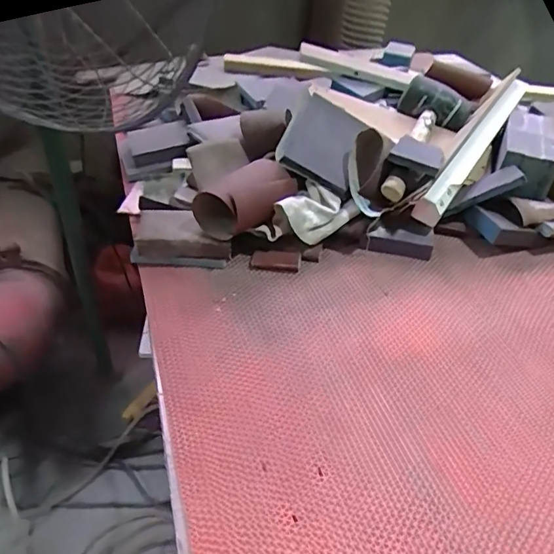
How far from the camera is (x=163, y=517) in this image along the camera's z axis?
105.8 cm

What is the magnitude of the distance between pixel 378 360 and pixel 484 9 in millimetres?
1600

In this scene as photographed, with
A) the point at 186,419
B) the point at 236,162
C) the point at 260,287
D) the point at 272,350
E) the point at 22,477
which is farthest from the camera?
the point at 22,477

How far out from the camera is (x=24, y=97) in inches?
26.58

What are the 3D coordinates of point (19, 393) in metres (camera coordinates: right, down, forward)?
(-0.678, 0.308, 1.270)

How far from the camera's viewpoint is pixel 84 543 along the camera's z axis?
98.7 cm

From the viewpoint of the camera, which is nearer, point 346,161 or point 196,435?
point 196,435

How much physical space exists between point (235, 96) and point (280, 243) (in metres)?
0.373

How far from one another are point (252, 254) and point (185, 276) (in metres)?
0.089

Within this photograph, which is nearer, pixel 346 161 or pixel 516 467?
pixel 516 467

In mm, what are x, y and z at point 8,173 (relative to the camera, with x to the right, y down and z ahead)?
(-761, -294, 1367)

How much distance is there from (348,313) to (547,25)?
1.803 metres

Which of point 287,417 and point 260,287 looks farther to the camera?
point 260,287

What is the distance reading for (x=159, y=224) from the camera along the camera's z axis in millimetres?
625

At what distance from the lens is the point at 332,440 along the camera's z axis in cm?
45.0

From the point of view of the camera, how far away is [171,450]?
42.9 cm

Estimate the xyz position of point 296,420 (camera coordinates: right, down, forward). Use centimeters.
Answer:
(1.9, 13.7, 46.1)

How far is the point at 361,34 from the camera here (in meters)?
1.368

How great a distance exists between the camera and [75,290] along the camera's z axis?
1.219 meters

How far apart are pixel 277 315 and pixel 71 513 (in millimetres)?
812

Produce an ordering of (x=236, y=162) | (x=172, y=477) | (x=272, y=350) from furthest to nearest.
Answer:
(x=236, y=162), (x=272, y=350), (x=172, y=477)

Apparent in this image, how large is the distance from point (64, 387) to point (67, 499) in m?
0.320

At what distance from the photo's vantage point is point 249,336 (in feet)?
1.725
